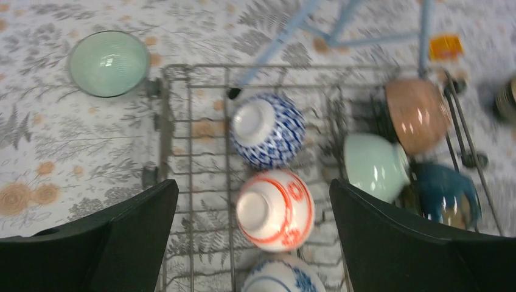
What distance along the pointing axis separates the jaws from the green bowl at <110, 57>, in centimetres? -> around 28.5cm
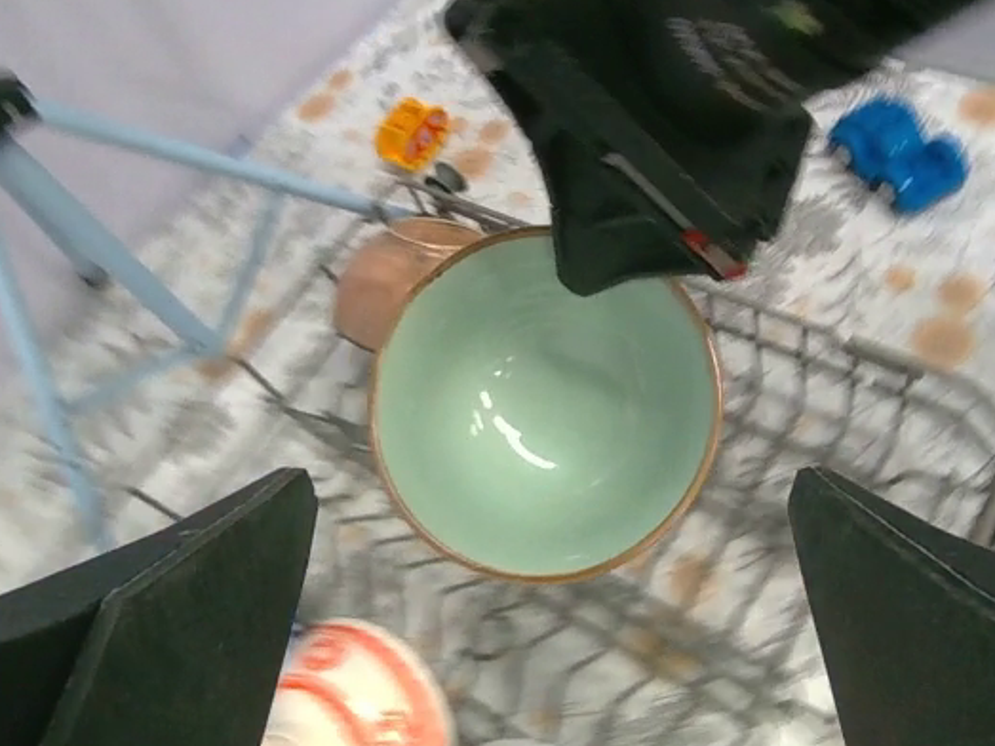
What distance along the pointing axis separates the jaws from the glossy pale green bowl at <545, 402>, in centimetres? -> around 11.1cm
